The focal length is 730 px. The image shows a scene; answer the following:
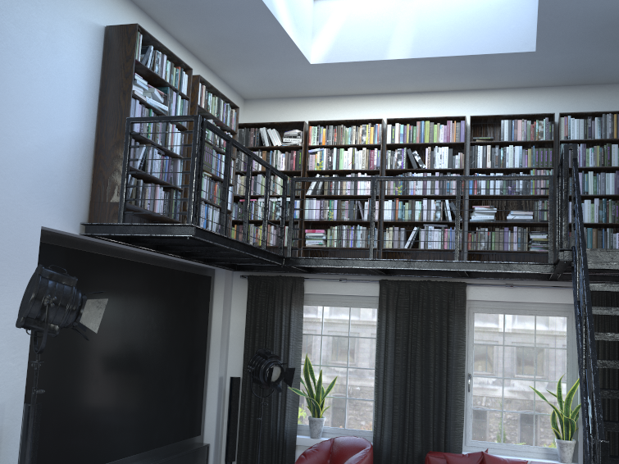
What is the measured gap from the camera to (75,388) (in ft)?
18.8

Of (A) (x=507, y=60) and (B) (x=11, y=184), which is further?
(A) (x=507, y=60)

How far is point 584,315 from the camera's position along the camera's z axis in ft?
14.8

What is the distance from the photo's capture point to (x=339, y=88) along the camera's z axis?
8.28 meters

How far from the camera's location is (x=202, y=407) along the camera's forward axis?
8064mm

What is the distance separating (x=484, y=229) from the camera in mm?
7586

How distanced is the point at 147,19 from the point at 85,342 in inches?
114

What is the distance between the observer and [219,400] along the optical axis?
822 cm

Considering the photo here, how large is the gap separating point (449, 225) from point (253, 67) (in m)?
2.69

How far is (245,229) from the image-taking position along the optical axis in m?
6.42

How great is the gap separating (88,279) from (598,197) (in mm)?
5017

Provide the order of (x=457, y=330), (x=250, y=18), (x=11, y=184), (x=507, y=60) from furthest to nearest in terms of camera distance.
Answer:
(x=457, y=330) → (x=507, y=60) → (x=250, y=18) → (x=11, y=184)

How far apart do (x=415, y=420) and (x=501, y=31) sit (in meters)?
4.03

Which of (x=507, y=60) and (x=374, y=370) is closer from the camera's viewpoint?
(x=507, y=60)

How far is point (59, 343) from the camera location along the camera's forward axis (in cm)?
553

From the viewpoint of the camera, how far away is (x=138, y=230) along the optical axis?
5.45 m

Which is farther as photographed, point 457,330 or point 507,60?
point 457,330

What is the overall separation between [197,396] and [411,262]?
9.21ft

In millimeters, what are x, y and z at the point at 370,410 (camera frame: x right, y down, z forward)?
(672, 1977, 8054)

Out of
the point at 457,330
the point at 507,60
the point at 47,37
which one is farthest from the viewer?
the point at 457,330

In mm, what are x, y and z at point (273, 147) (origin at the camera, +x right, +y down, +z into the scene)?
(-418, -972, 8403)

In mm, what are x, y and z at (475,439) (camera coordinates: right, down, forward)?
(1763, 2203, 7711)

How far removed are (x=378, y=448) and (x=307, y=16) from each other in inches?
180
